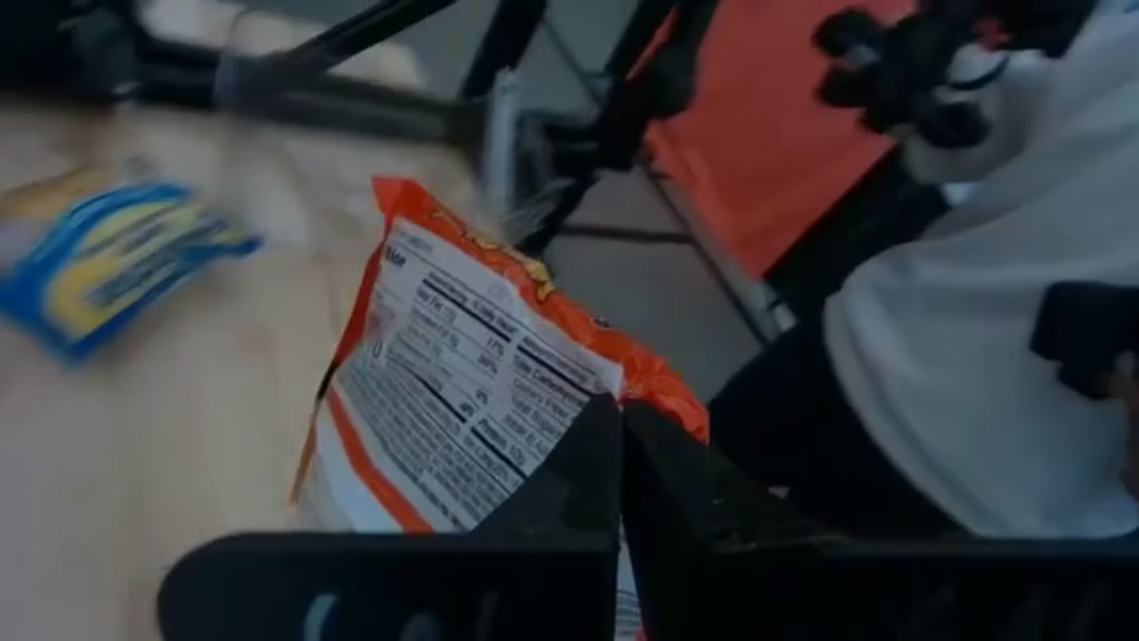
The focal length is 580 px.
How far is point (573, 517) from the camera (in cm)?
6.2
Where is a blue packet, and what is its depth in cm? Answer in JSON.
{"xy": [139, 234], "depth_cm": 35.3}
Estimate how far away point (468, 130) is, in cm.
67.2
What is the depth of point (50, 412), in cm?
31.2
